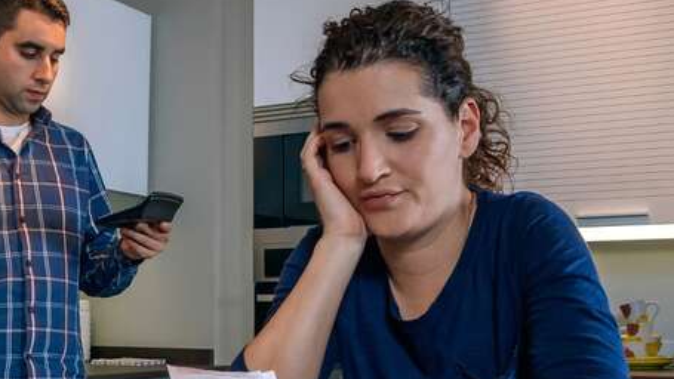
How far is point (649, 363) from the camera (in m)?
2.750
